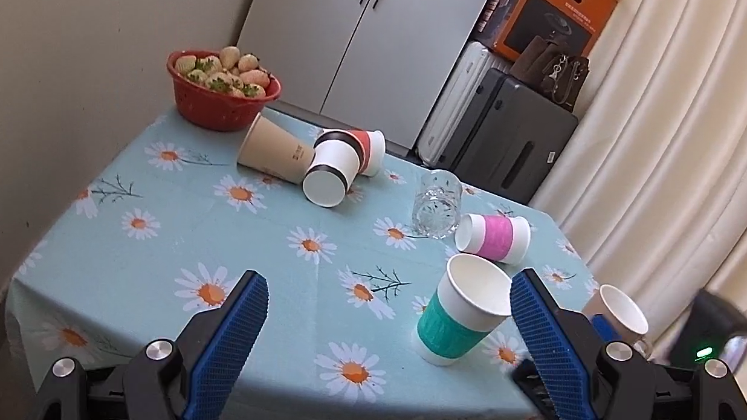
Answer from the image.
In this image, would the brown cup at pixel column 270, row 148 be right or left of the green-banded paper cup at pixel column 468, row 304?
left

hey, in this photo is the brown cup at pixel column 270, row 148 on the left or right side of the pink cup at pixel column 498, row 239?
left

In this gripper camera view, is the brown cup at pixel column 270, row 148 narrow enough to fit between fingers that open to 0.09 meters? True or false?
true

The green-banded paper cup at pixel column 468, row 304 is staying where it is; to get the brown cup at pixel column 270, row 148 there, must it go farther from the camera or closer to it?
closer

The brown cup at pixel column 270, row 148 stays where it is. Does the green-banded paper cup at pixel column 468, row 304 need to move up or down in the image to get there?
up

